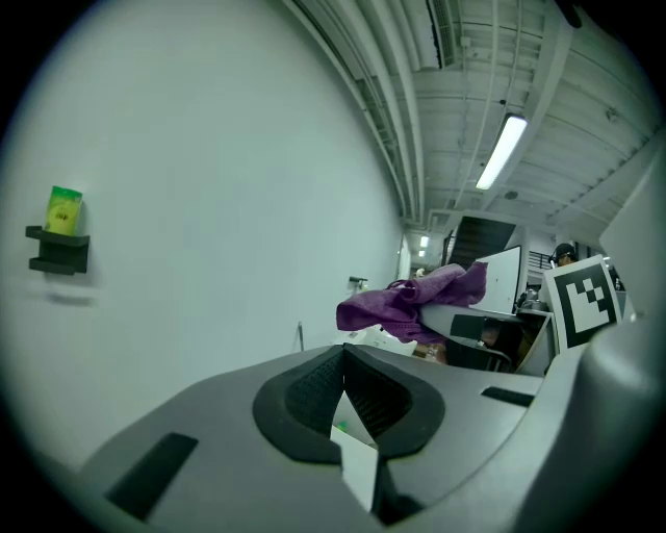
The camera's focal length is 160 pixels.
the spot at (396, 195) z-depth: 2812 mm
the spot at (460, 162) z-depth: 1658 mm
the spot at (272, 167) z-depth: 620 mm
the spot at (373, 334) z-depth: 1800 mm
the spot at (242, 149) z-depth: 483 mm
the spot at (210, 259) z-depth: 484 mm
